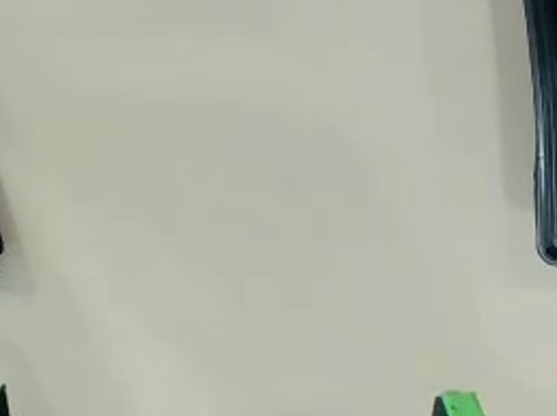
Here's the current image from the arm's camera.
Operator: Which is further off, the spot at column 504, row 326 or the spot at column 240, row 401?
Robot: the spot at column 240, row 401
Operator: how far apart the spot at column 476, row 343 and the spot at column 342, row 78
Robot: 153 millimetres
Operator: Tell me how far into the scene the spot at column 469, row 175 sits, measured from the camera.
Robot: 360 millimetres
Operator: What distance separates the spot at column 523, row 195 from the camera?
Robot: 351 millimetres
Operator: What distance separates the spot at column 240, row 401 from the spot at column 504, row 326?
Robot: 185 millimetres
